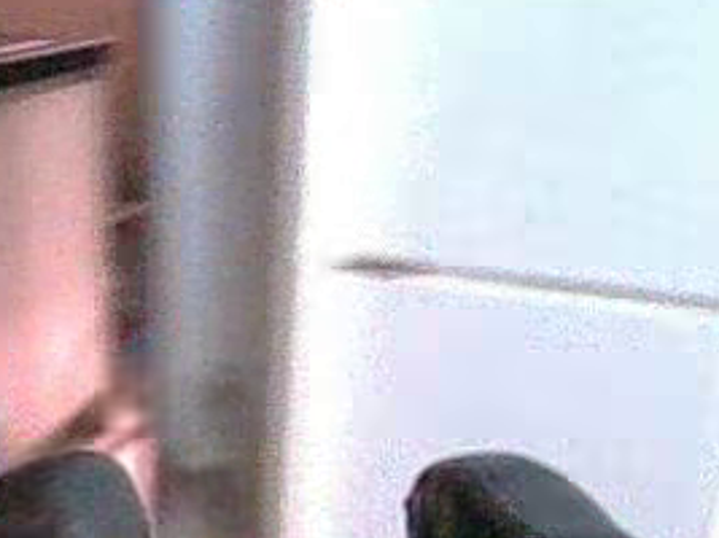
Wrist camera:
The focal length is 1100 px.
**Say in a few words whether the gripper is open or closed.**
Open, with fingers apart

**What depth does the camera see the spot seen at (531,154) at? In centimeters, please. Format: JSON**
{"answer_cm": 33.8}

**Estimate the camera's range to the point at (327,270). In centimeters, please. Format: JSON**
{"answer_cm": 36.0}

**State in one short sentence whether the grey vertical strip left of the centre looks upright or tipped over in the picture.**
The grey strip looks upright in the picture.

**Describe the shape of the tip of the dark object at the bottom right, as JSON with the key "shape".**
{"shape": "rounded"}

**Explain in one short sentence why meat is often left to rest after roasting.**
Resting helps the meat hold on to its juices when it is sliced.

